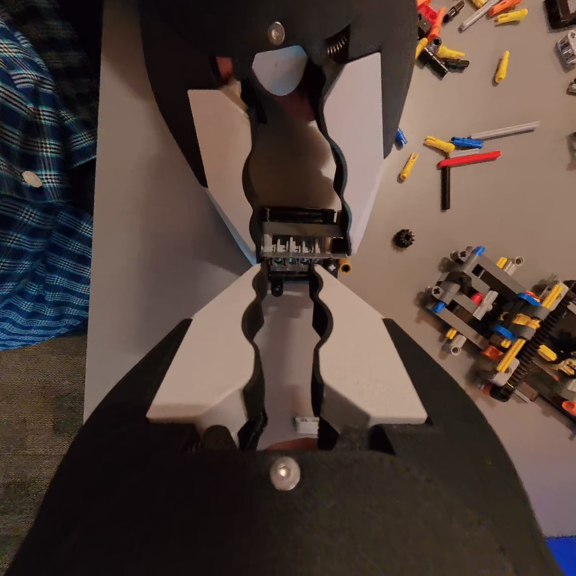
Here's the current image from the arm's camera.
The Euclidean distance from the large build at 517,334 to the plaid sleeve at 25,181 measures 13.2 in.
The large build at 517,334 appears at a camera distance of 6.7 in.
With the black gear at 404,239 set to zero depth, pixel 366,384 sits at -4.6 in.
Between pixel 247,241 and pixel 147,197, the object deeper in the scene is pixel 147,197.
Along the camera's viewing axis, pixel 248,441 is 7.2 in out.
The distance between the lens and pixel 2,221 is 6.7 in.
